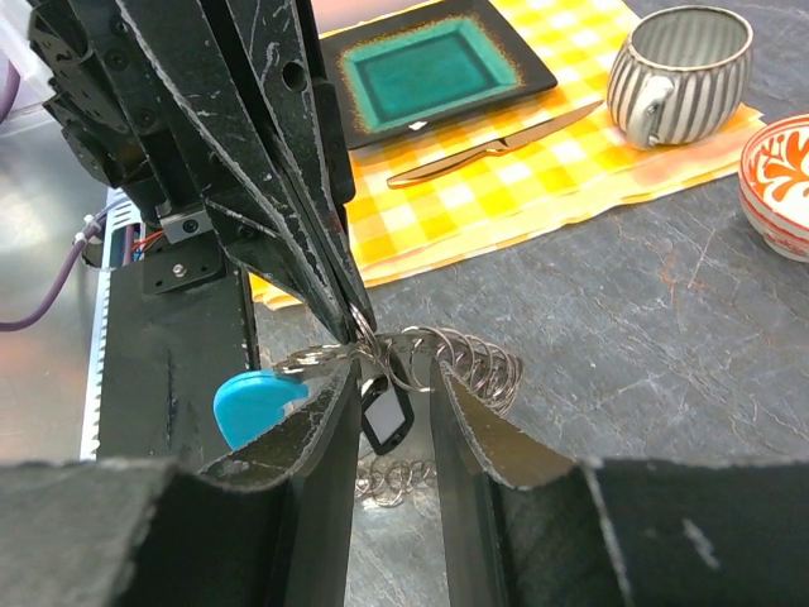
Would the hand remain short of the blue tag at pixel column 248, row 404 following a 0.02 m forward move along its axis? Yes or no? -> No.
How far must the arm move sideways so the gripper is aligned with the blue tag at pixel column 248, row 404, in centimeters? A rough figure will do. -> Roughly 5 cm to the left.
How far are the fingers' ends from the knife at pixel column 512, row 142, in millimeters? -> About 353 mm.
